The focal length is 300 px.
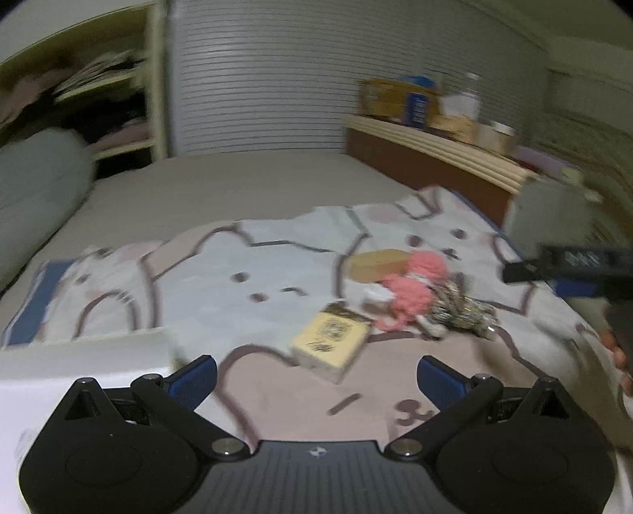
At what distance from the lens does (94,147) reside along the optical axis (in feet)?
2.747

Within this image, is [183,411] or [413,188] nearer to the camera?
[183,411]

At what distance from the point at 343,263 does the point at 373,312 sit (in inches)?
3.83

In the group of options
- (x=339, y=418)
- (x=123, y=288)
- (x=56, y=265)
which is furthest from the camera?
(x=56, y=265)

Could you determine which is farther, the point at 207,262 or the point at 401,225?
the point at 401,225

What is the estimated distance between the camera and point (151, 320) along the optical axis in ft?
1.017

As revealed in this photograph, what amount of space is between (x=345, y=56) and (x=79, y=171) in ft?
3.188

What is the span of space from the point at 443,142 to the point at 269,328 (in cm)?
52.2

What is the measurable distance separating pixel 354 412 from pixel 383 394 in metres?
0.033

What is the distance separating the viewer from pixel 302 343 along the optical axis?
0.266 m

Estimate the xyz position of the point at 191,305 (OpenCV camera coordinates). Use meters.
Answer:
(-0.147, 0.054, 0.334)

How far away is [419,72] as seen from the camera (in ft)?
3.327

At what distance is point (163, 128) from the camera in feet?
2.843

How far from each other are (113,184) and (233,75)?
53.1cm

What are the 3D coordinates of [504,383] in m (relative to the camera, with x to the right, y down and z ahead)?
(0.188, 0.121, 0.240)

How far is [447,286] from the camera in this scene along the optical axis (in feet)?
0.935

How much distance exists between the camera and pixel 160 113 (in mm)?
827

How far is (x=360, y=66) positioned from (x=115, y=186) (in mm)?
934

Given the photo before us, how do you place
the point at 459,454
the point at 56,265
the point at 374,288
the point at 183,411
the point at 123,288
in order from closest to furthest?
the point at 459,454, the point at 183,411, the point at 374,288, the point at 123,288, the point at 56,265

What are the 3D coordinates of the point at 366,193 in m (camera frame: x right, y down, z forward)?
(0.113, -0.147, 0.677)

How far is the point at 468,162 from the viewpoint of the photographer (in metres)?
0.500

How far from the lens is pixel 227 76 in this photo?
878 millimetres

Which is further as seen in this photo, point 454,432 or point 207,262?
point 207,262
